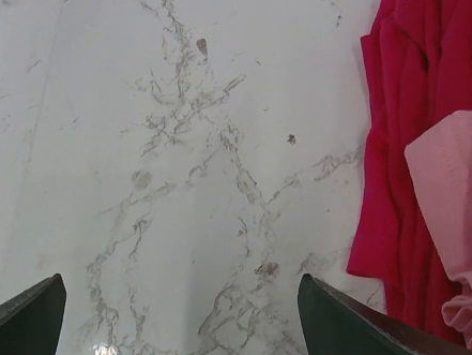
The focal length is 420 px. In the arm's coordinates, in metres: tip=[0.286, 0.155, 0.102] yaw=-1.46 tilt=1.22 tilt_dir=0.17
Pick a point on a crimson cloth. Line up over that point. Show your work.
Crimson cloth: pixel (421, 46)
Spot straight below the gripper: (207, 322)
Gap right in the image ≈ 0.120 m
Gap up in the image ≈ 0.131 m
Image right, in the arm's axes = (cos(yaw), sin(yaw)) = (cos(-1.46), sin(-1.46)) = (0.111, -0.994)
Image up, in the arm's axes = (-sin(yaw), cos(yaw)) = (0.994, 0.111)
Move = gap right × image right + gap up × image up = 0.120 × (0.111, -0.994) + 0.131 × (0.994, 0.111) = (0.144, -0.105) m
New position = tip + move = (0.286, 0.155) + (0.144, -0.105) = (0.430, 0.050) m
Length of the move = √(0.144² + (-0.105)²) = 0.178 m
Lined up before moving (within 0.02 m)? 0.178 ≥ 0.02, so no
